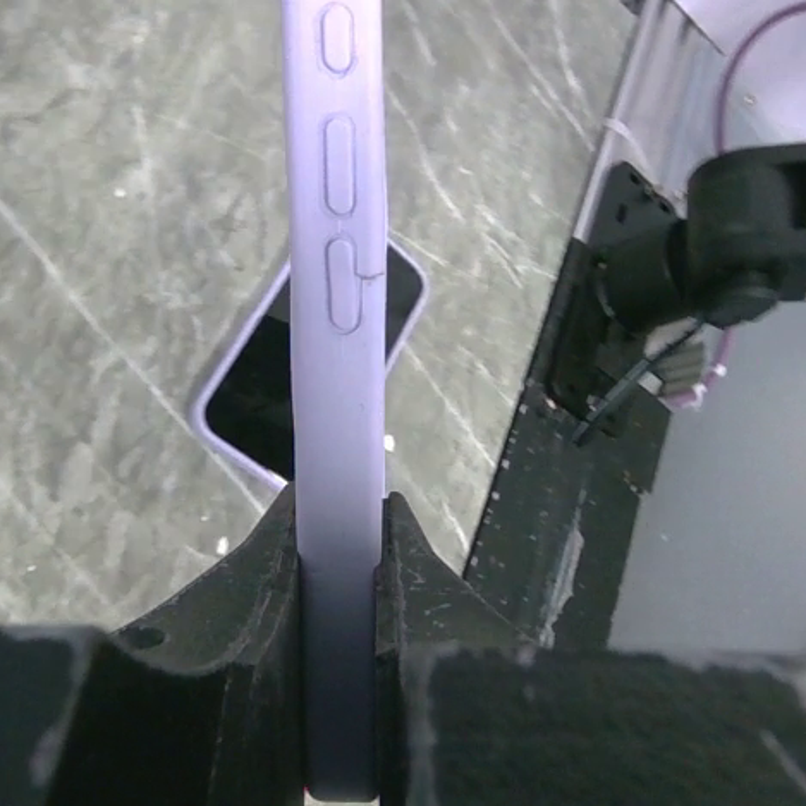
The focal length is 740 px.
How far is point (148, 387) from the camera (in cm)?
34.0
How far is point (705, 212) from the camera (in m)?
0.401
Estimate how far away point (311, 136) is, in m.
0.087
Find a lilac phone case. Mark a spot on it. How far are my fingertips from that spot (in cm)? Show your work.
Where the fingertips would meet: at (352, 504), depth ~ 14.9 cm
Lilac phone case: at (346, 497), depth ~ 10.0 cm
Ahead = object depth - fingertip depth = 10.0 - 14.9 = -4.9 cm
Right of the fingertips ~ 0.1 cm
Down from the fingertips ~ -0.7 cm
Straight-line distance = sqrt(ahead**2 + right**2 + down**2) = sqrt((-4.9)**2 + 0.1**2 + (-0.7)**2) = 5.0 cm
